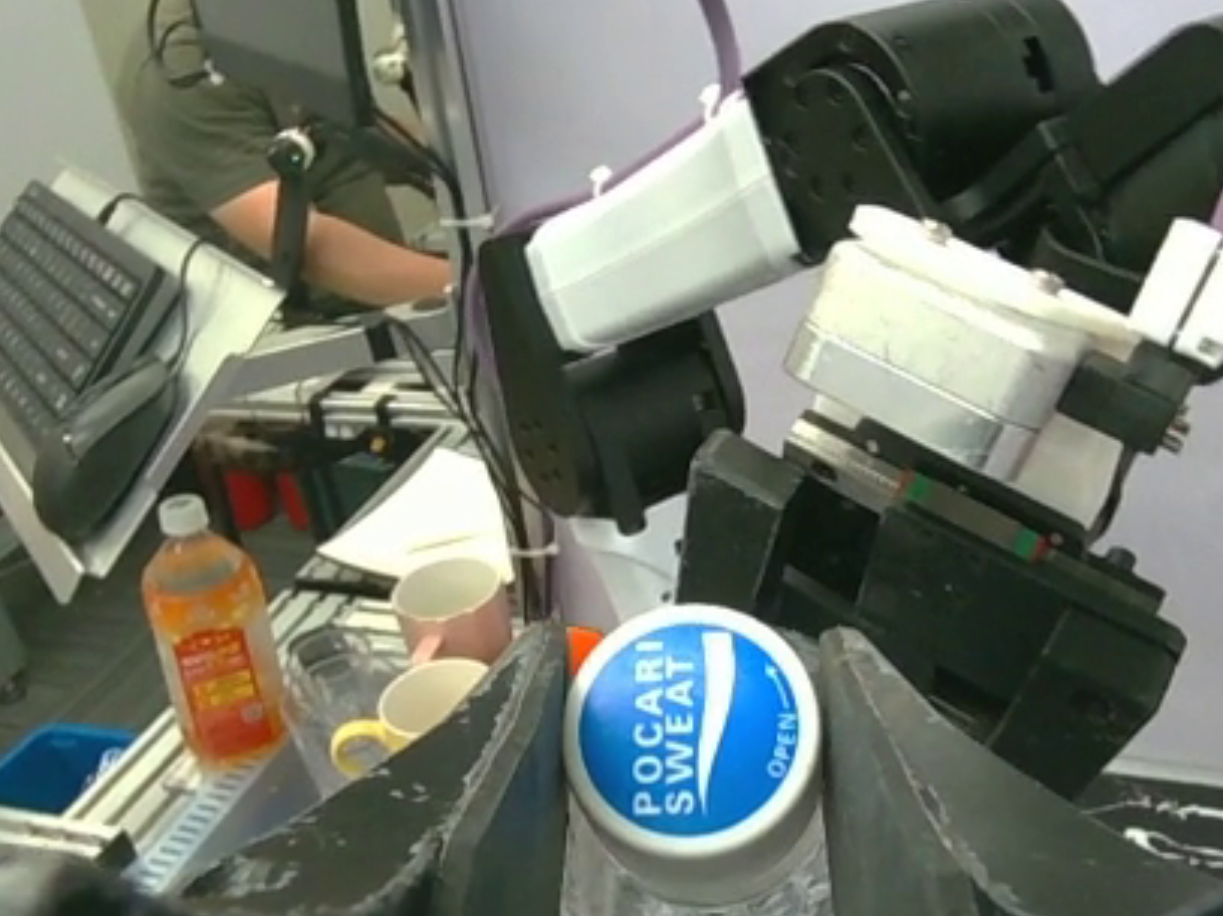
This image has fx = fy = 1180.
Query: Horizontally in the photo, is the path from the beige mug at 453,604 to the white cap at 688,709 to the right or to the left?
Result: Right
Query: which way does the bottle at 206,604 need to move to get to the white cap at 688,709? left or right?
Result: Right
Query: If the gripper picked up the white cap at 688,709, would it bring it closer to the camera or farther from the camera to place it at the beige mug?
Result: Farther
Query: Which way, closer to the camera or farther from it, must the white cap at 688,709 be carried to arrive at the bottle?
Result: Farther
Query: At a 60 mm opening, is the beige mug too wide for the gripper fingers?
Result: Yep
